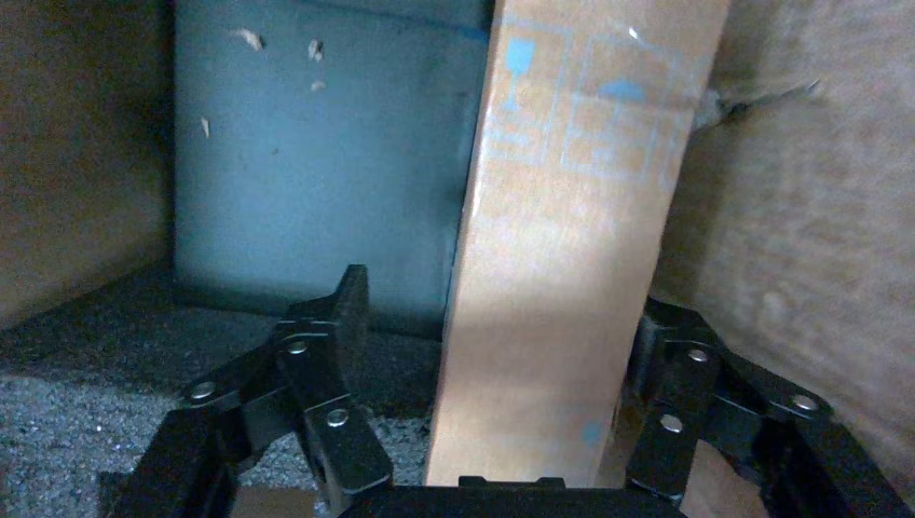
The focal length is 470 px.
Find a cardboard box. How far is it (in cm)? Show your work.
Pixel: (601, 64)
Edge pixels: (462, 224), (656, 254)
Size in pixels = √((656 - 462)² + (254 - 224)²) = 196 px
True size ≈ 5.0 cm
Depth = focal length · true size / size in pixels = 470 · 5.0 / 196 = 12.0 cm
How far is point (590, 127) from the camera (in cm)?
11.3
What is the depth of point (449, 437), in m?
0.128
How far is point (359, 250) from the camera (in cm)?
27.4
